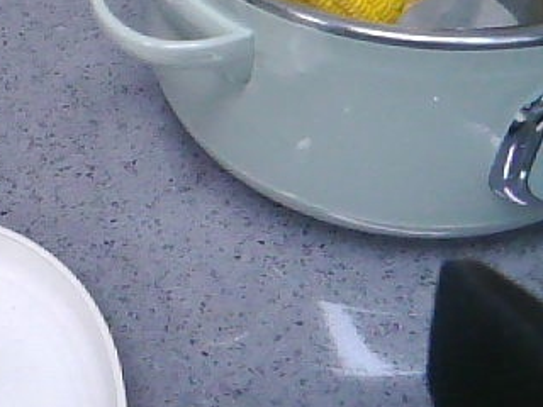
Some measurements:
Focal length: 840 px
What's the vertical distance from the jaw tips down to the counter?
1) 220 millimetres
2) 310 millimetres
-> 1
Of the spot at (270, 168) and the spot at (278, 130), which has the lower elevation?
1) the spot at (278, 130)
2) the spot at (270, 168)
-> 2
